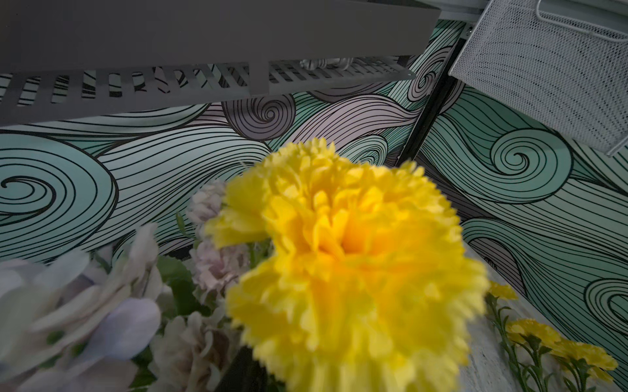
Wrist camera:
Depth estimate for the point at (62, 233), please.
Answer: ~32.4 centimeters.
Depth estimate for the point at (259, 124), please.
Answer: ~38.3 centimeters.
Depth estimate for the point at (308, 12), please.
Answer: ~15.2 centimeters.
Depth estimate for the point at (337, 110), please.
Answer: ~44.8 centimeters.
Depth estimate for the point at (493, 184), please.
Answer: ~51.9 centimeters.
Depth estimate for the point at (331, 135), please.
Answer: ~48.9 centimeters.
